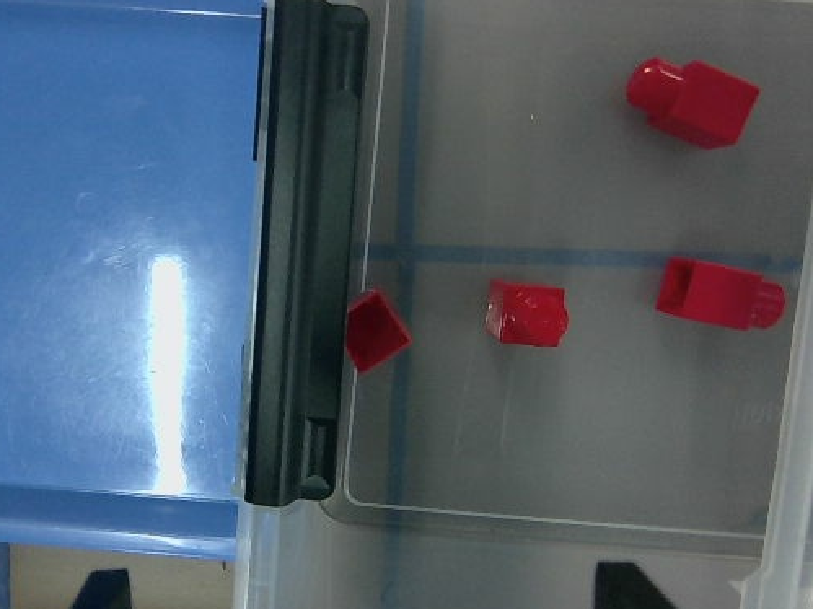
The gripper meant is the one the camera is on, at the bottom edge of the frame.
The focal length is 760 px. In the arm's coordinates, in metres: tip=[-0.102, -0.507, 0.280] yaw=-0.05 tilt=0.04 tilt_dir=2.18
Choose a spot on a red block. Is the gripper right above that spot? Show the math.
Red block: pixel (694, 103)
Spot straight below the gripper: (343, 441)
Gap right in the image ~ 0.183 m
Gap up in the image ~ 0.140 m
Image right, in the arm's axes = (cos(yaw), sin(yaw)) = (cos(-0.05), sin(-0.05)) = (0.999, -0.050)
Image up, in the arm's axes = (-sin(yaw), cos(yaw)) = (0.050, 0.999)
Move = gap right * image right + gap up * image up = 0.183 * (0.999, -0.050) + 0.140 * (0.050, 0.999) = (0.190, 0.131) m
Target = tip + move = (-0.102, -0.507) + (0.190, 0.131) = (0.088, -0.376) m
Length of the move = sqrt(0.190**2 + 0.131**2) = 0.231 m
Lined up (within 0.02 m)? 0.231 >= 0.02, so no
